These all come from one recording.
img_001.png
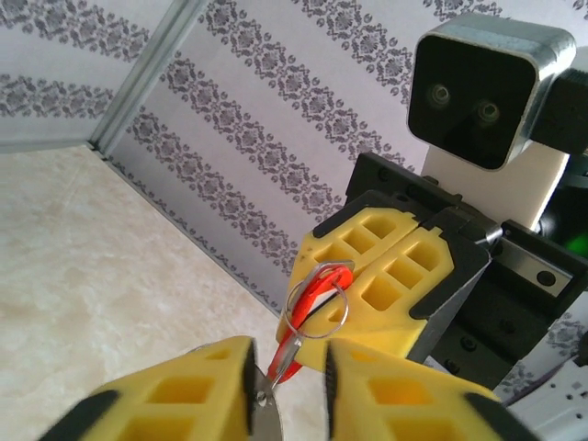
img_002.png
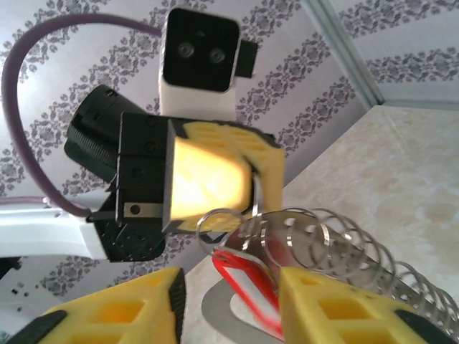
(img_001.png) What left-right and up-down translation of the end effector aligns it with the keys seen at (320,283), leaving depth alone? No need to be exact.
Shift 9mm to the right and 10mm up.

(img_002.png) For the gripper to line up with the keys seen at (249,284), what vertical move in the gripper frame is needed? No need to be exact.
13mm down in the tool frame.

